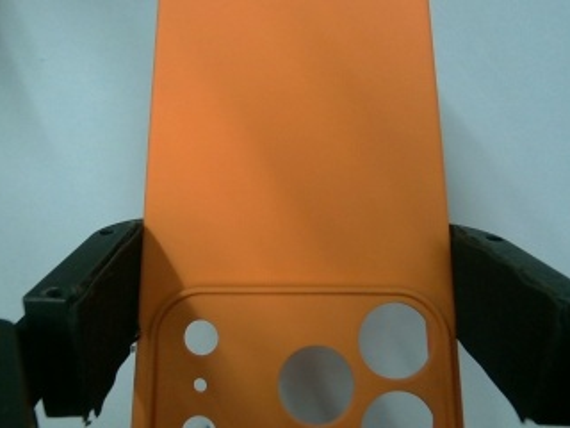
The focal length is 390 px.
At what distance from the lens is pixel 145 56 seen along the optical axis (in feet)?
0.63

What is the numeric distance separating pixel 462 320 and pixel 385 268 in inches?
0.73

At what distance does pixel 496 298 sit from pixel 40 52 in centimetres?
22.5

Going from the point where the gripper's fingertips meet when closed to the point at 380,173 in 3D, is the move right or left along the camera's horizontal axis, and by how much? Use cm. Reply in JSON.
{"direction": "right", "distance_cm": 2.1}

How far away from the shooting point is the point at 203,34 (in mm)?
93

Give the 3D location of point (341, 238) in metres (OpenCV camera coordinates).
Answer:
(0.012, 0.005, 0.084)

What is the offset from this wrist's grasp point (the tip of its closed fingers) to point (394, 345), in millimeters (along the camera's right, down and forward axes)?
(43, 45, 44)

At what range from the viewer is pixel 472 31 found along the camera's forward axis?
202 millimetres

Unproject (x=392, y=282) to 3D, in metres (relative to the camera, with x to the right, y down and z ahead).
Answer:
(0.022, 0.014, 0.083)

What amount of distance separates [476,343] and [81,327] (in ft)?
0.24

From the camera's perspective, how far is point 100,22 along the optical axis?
0.643ft

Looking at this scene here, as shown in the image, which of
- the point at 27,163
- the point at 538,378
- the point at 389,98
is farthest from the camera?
the point at 27,163

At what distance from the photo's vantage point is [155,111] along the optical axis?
0.09 meters

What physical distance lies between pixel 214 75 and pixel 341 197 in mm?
41

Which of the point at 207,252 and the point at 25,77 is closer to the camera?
the point at 207,252

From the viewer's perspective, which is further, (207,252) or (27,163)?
(27,163)

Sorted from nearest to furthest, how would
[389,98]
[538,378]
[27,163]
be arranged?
1. [538,378]
2. [389,98]
3. [27,163]

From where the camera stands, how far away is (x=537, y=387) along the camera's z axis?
64 millimetres

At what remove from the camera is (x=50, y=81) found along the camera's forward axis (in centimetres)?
18.5

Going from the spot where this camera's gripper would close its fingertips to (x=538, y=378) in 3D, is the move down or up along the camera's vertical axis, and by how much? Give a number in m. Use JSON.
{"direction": "down", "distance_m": 0.019}

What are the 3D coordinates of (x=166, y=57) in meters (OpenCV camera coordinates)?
(-0.028, -0.037, 0.091)

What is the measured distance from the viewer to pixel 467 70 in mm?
196

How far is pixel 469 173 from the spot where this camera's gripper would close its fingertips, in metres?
0.11

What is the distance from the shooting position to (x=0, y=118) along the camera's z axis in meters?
0.18

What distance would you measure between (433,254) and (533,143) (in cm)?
13.5

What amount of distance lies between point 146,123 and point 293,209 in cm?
12.5

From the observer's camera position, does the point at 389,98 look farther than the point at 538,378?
Yes
